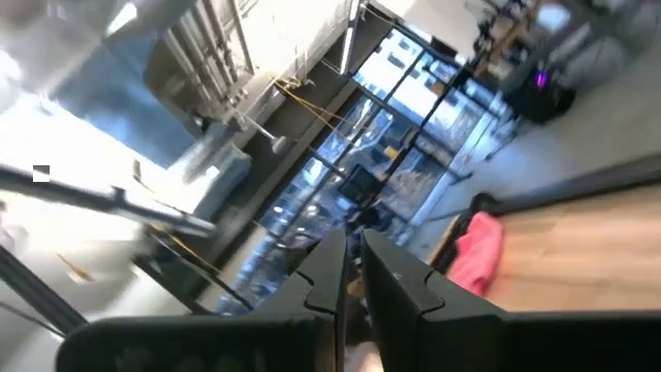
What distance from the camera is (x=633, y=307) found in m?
0.314

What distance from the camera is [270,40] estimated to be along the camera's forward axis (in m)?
3.561

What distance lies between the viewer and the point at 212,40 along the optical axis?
2.858 m

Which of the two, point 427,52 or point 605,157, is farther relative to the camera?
point 427,52

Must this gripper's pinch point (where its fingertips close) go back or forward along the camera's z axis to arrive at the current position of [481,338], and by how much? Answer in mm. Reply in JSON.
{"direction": "back", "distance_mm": 65}

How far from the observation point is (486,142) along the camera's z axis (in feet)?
14.678

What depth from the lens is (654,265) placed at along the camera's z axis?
0.324 meters

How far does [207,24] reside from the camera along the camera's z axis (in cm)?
269.5

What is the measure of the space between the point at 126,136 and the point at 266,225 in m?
2.224

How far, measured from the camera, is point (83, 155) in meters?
2.366

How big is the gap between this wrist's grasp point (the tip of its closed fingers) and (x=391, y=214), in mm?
4513

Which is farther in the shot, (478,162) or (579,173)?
(478,162)

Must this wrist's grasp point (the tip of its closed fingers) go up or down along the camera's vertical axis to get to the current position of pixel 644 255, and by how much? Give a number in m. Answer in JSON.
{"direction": "down", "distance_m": 0.054}

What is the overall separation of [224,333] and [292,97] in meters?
4.735

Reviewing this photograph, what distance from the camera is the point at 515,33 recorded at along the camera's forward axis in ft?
9.771

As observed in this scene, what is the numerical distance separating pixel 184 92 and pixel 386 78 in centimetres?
275.8

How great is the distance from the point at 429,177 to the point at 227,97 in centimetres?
277.7

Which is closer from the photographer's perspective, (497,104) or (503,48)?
(503,48)

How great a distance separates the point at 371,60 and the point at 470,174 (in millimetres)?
2030

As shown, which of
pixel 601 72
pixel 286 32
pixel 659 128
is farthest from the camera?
pixel 286 32

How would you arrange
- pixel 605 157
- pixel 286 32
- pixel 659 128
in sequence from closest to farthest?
pixel 659 128 < pixel 605 157 < pixel 286 32

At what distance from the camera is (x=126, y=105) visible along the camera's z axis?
91.28 inches

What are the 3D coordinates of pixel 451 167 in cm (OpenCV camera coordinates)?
(167.7, -23.4, 459.1)

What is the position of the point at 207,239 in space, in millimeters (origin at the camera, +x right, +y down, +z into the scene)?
(-1603, 710, 4395)

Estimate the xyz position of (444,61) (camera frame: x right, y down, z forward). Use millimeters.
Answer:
(1476, -1580, 4279)

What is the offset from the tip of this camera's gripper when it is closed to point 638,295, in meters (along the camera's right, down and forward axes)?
(0.285, 0.087, 0.209)

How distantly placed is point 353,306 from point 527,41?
3603 millimetres
